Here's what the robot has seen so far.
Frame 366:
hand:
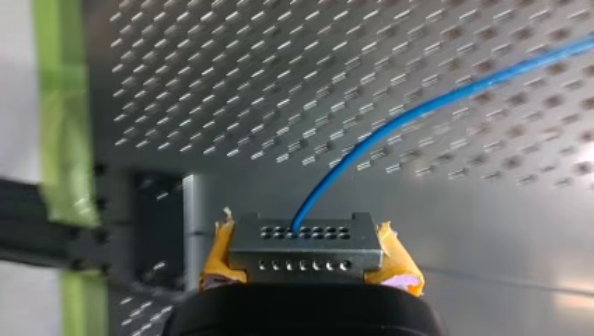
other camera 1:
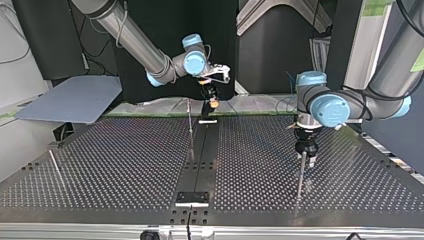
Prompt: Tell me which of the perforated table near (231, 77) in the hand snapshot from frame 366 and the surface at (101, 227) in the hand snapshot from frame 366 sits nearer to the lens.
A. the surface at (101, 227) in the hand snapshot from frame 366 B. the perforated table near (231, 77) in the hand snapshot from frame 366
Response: B

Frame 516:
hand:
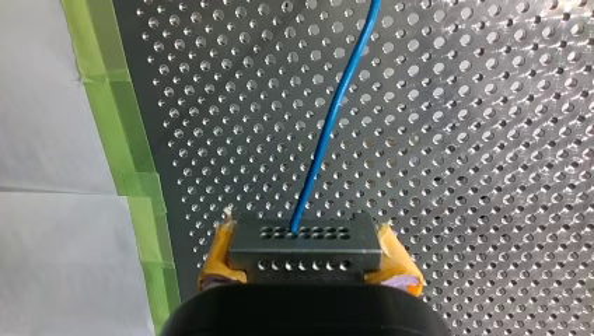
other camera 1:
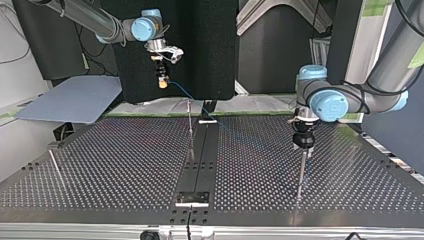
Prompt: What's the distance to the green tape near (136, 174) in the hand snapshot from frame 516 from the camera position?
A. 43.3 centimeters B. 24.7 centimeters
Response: A

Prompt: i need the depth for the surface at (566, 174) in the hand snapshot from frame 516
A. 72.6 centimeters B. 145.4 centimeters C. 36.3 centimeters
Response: C

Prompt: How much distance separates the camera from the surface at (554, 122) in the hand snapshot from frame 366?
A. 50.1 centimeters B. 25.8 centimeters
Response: B

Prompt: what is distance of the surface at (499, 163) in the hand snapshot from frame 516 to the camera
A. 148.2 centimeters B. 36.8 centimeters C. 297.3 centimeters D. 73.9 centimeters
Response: B

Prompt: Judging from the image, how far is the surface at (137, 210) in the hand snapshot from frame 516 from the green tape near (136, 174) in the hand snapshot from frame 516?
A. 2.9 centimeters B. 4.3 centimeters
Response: B

